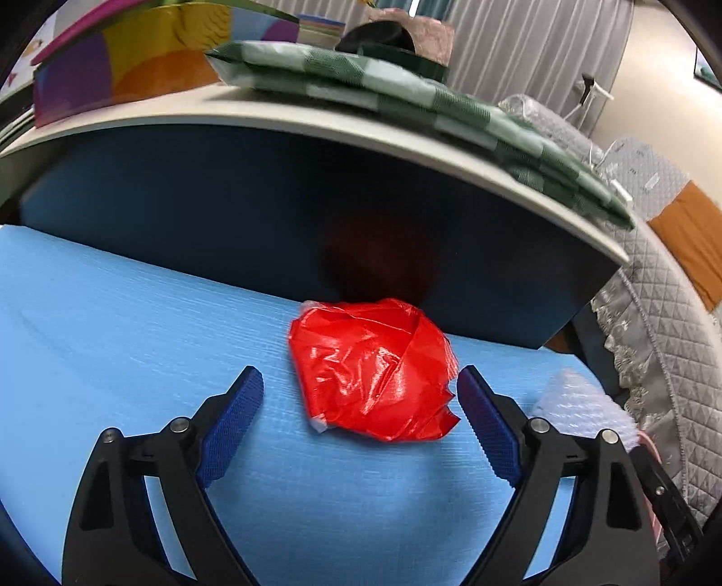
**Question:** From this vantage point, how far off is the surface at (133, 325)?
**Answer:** The camera is separated from the surface at (133, 325) by 4.6in.

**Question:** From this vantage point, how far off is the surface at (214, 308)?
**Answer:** The camera is separated from the surface at (214, 308) by 5.5in.

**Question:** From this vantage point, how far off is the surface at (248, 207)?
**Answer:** The camera is separated from the surface at (248, 207) by 4.6in.

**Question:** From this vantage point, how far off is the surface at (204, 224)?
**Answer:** The camera is separated from the surface at (204, 224) by 4.9in.

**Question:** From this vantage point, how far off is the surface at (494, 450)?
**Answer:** The camera is separated from the surface at (494, 450) by 2.9in.

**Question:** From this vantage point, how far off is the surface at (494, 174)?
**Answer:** The camera is separated from the surface at (494, 174) by 4.0in.

